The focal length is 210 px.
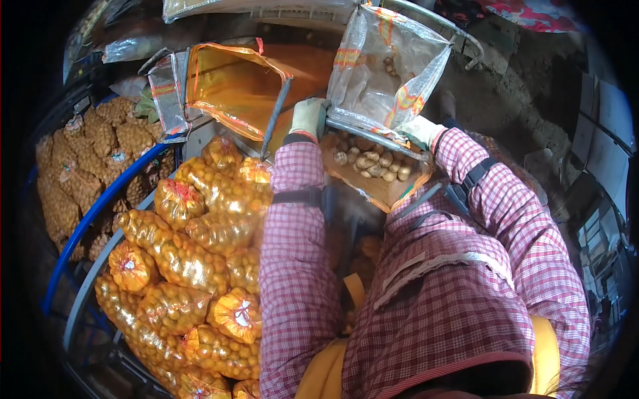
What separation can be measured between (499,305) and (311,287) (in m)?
0.23

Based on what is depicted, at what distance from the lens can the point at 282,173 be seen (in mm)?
336

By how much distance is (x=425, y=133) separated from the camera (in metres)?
0.36

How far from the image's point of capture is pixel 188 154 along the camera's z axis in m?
1.45

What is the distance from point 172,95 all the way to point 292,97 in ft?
1.55

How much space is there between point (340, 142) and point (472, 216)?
15.51 inches

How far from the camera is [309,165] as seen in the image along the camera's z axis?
339 mm

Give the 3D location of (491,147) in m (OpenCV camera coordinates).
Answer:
(0.785, -0.280, 0.744)

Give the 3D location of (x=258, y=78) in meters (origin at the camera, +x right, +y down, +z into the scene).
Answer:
(-0.312, -0.541, 0.715)

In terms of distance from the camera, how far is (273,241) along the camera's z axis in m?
0.31

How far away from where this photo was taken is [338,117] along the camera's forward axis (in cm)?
37.4

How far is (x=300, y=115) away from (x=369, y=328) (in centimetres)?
35.9

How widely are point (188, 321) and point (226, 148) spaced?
3.150 feet

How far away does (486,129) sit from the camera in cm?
79.9

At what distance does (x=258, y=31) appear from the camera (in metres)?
0.73

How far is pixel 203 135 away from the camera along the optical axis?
51.23 inches

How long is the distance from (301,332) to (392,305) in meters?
0.11

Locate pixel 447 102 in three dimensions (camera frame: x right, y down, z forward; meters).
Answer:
(0.554, -0.486, 0.765)
